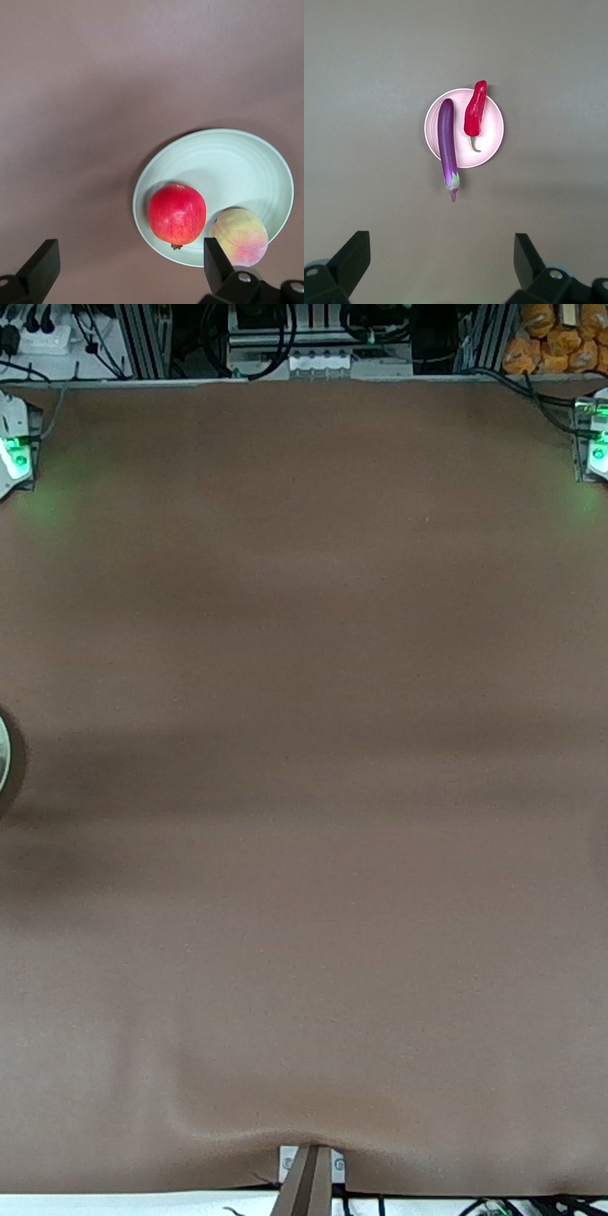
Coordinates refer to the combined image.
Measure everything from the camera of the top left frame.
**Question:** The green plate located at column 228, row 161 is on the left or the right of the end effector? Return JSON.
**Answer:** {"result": "right"}

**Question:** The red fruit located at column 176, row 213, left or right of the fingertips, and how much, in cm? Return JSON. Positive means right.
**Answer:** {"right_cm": 4.7}

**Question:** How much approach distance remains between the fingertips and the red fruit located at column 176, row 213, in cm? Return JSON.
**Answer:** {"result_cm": 12.4}

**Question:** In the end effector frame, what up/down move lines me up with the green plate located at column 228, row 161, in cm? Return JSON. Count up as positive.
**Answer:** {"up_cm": 2.8}

